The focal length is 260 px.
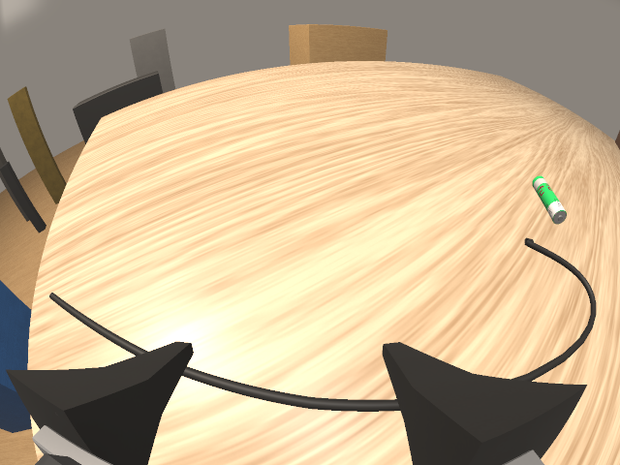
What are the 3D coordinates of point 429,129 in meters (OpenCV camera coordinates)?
(0.129, -0.111, 0.244)

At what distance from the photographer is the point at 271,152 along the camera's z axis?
19.8 cm

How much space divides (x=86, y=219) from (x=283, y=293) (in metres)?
0.17

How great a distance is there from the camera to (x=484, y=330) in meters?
0.09

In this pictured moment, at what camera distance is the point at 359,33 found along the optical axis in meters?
1.80

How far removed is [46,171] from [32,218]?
464 millimetres

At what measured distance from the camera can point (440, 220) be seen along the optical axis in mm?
141

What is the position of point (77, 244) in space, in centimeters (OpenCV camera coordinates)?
(-16.0, 0.8, 12.8)

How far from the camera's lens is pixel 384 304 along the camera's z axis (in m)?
0.10

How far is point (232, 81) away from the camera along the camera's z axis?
1.390ft

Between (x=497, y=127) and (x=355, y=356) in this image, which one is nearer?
(x=355, y=356)

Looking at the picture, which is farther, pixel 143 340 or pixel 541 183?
pixel 541 183

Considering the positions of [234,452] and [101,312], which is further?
[101,312]

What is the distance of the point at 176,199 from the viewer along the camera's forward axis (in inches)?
6.21

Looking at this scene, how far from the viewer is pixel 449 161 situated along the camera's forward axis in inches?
7.62

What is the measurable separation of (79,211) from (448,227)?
27.1 cm

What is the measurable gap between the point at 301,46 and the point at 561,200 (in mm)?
2223
